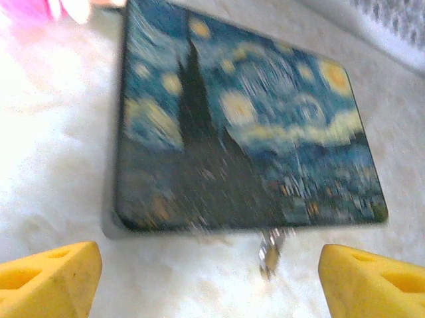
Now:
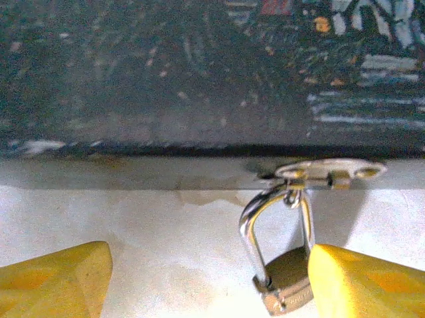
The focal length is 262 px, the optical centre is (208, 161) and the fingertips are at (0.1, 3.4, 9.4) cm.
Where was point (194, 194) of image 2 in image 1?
[205, 239]
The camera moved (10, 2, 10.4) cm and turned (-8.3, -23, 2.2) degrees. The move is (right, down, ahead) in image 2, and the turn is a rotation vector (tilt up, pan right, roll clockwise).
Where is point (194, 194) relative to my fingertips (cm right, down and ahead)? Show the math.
Same point in image 1: (205, 239)
Lens distortion: small
Without the rotation = (205, 239) rotated by (8.3, 23, -2.2) degrees = (317, 201)
Parallax in x = 317 - 194 = 123 px
Pixels from centre = 317 - 208 = 109 px
Depth = (focal length × move right - pixels from centre × move ahead) / parallax = (262 × 10 - 109 × 10.4) / 123 = (2620 - 1133.6) / 123 = 1486.4 / 123 = 12.1 cm
Right of the camera = (x - centre x) × depth / focal length = (194 - 208) × 12.1 / 262 = -0.6 cm
Down from the camera = (y - centre y) × depth / focal length = (194 - 161) × 12.1 / 262 = 1.5 cm
Offset = (right, down, depth) - fingertips = (-0.6, 1.5, 12.1) - (0.1, 3.4, 9.4) = (-0.7, -1.9, 2.7) cm
Between the fingers? no
